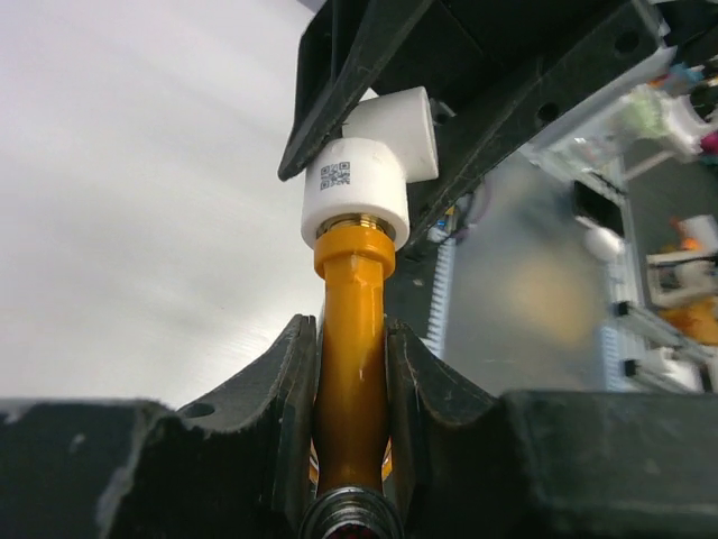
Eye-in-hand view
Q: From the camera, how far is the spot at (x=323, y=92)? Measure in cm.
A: 16.1 centimeters
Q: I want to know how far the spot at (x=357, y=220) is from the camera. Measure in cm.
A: 14.3 centimeters
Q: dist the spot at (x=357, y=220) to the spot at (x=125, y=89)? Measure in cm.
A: 44.3 centimeters
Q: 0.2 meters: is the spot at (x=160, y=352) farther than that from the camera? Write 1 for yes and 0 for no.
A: 1
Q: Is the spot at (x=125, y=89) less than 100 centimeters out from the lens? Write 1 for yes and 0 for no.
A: 1
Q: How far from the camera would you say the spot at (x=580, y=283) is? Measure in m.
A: 0.777 meters
